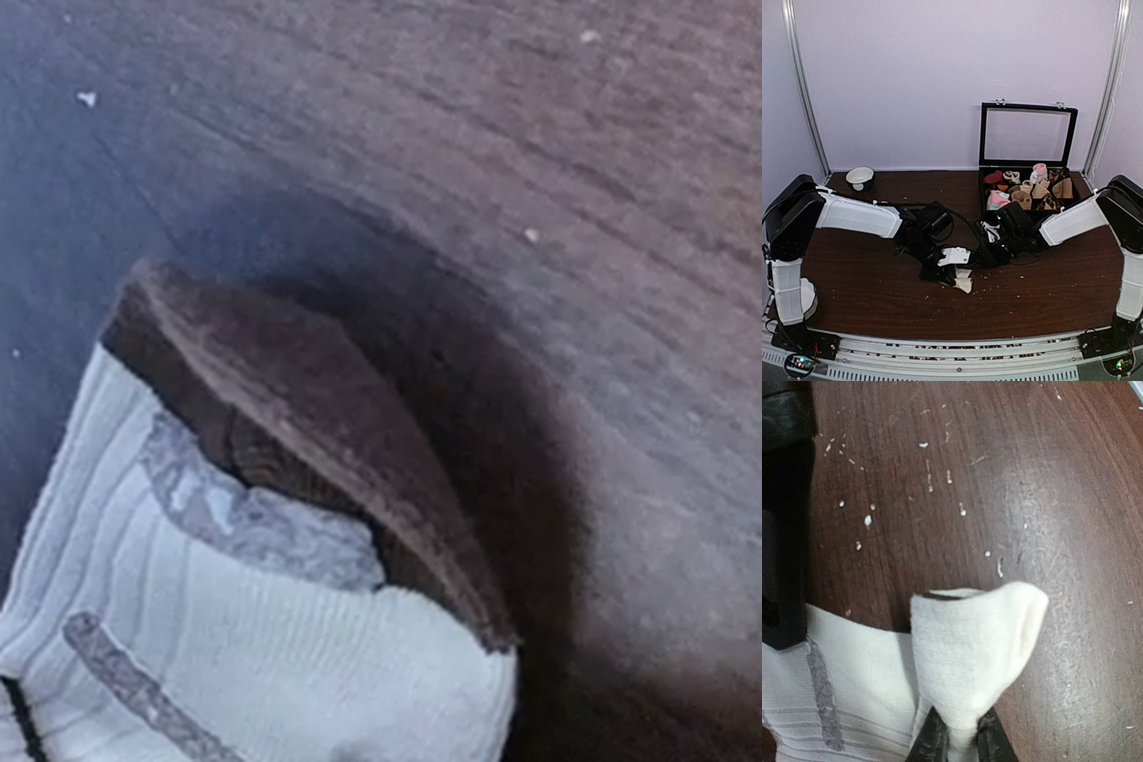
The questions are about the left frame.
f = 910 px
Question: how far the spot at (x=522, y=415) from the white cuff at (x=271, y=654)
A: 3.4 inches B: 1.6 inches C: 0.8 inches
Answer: B

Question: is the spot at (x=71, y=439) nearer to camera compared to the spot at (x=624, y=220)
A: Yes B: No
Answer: B

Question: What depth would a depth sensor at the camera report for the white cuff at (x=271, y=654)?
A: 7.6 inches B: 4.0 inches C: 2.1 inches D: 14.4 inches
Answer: B

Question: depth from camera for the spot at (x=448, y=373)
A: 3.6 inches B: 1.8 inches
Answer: A

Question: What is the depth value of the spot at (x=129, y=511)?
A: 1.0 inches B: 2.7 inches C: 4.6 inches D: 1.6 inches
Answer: C

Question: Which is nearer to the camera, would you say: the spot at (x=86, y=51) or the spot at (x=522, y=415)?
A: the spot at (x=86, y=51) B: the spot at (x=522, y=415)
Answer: B

